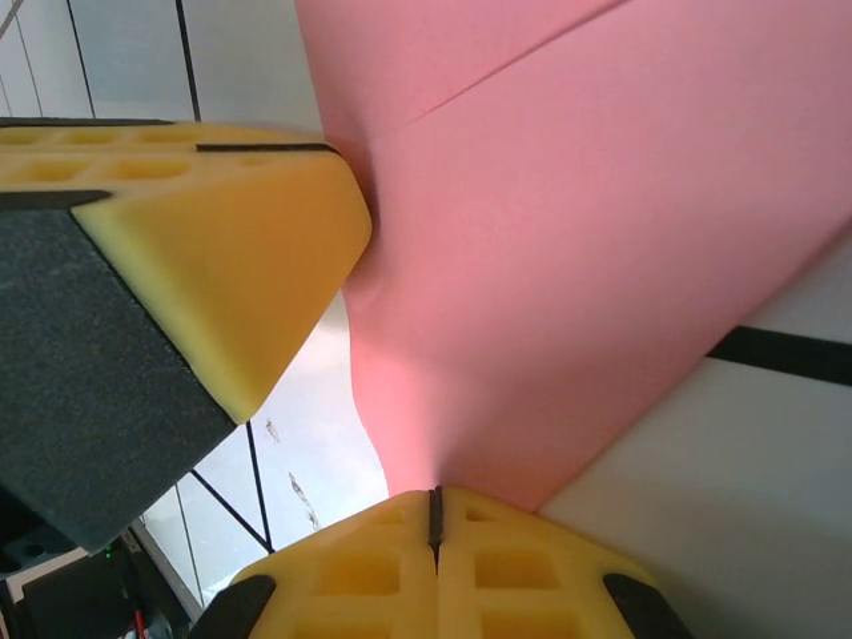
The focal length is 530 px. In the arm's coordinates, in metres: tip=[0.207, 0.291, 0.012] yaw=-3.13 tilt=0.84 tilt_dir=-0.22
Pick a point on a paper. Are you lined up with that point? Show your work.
Paper: pixel (599, 266)
Going straight down, the gripper lands at: (451, 510)
Error right in the picture ≈ 0.027 m
Error up in the picture ≈ 0.048 m
Picture right, in the arm's axes = (cos(yaw), sin(yaw)) = (cos(-3.13), sin(-3.13)) = (-1.000, -0.012)
Picture up, in the arm's axes = (-sin(yaw), cos(yaw)) = (0.012, -1.000)
Move = error right × picture right + error up × picture up = 0.027 × (-1.000, -0.012) + 0.048 × (0.012, -1.000) = (-0.026, -0.048) m
Goal = tip + move = (0.207, 0.291) + (-0.026, -0.048) = (0.181, 0.243) m
Distance to move = √((-0.026)² + (-0.048)²) = 0.055 m
Lined up (within 0.02 m)? 0.055 ≥ 0.02, so no
